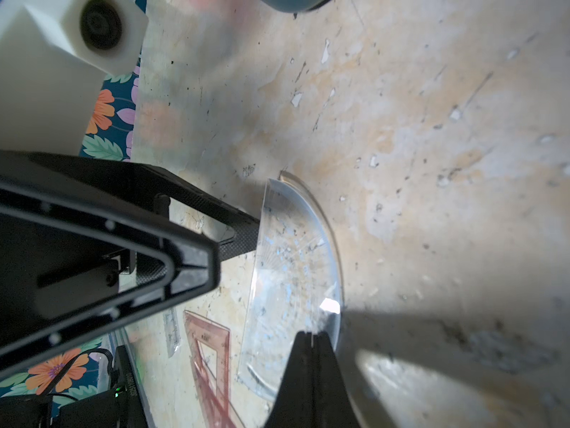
3D distance between the spot at (192,27) and the spot at (130,365) (centimeters): 40.7
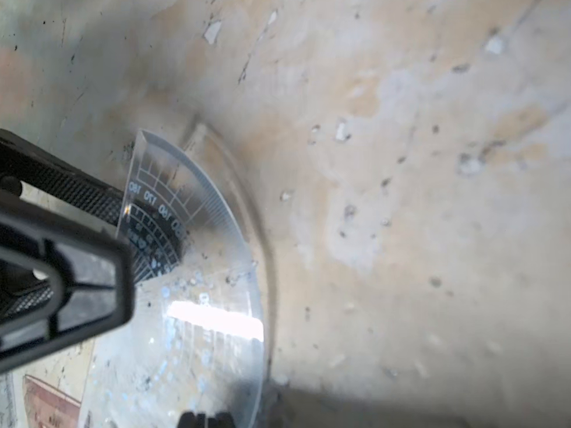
3D distance between the spot at (260,25) and the spot at (489,96) (centimeters): 5.4
